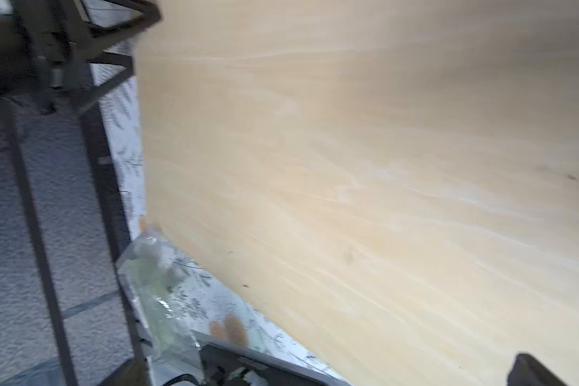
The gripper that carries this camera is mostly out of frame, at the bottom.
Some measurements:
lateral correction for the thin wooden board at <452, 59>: right
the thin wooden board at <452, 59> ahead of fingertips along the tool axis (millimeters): 119
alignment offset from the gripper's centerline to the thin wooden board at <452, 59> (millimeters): 60 right and 53 up
